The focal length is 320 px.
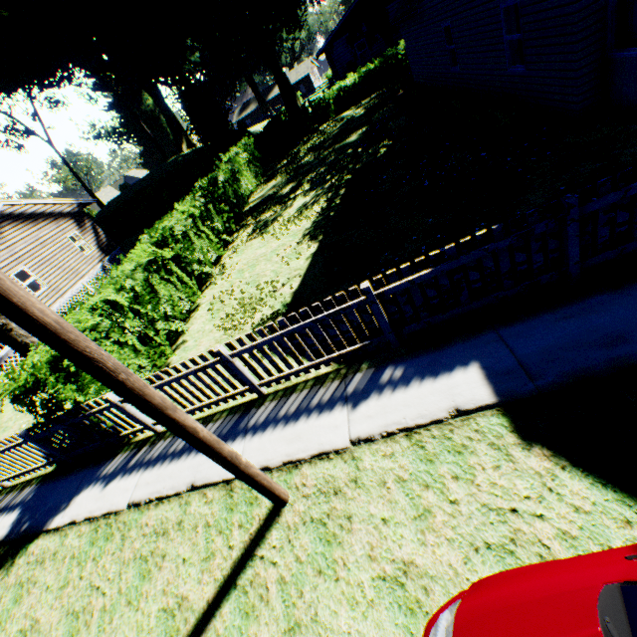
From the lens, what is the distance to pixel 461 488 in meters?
3.14

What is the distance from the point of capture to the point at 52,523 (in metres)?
5.84

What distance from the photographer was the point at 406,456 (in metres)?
3.62

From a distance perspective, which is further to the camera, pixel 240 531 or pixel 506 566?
pixel 240 531

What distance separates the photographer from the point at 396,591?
9.22 ft

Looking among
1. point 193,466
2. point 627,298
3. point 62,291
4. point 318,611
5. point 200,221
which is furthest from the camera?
point 62,291

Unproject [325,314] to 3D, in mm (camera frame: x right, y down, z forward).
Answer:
(108, -65, 4609)

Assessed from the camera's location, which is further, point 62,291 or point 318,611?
point 62,291

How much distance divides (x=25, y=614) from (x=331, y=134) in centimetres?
2441

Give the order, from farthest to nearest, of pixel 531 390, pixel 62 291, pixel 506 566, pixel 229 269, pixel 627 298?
pixel 62 291 > pixel 229 269 > pixel 627 298 > pixel 531 390 > pixel 506 566

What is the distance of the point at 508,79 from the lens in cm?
944

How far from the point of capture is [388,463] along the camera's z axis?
3.66 metres

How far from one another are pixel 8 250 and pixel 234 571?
898 inches

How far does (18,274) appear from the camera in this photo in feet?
87.0

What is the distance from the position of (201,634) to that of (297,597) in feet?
3.78

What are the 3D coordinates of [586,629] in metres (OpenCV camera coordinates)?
(1.29, 1.50, 1.54)

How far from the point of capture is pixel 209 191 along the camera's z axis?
13641 millimetres

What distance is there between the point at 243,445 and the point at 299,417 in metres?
1.01

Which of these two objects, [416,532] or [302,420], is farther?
[302,420]

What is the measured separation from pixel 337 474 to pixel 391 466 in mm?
675

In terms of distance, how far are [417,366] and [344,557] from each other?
2.40 m

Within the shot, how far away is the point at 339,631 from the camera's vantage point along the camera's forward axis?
280 centimetres

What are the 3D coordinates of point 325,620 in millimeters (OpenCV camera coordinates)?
(68, 2753, 2902)
